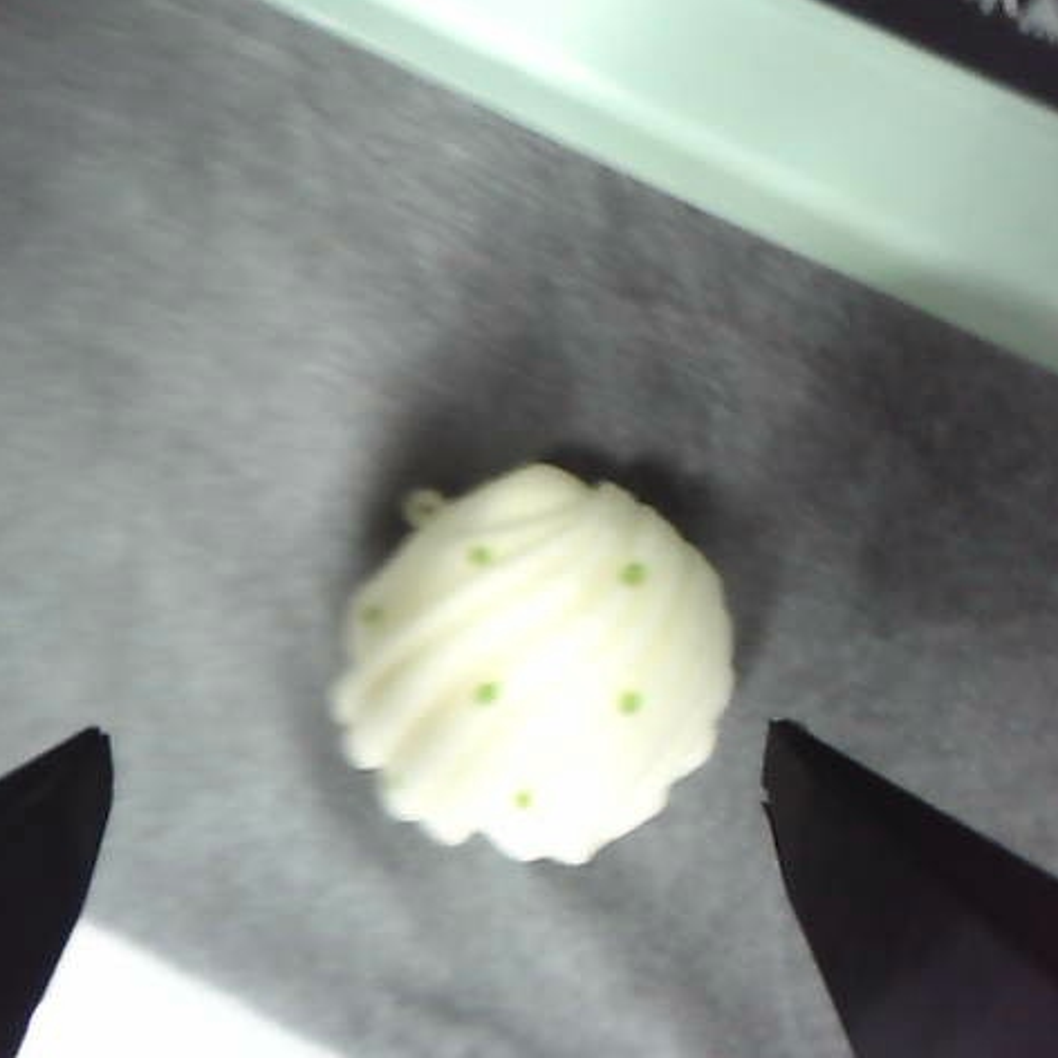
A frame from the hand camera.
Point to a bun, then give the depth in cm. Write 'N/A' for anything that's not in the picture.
<539, 657>, 13.5 cm
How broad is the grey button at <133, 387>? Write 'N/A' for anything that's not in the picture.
N/A
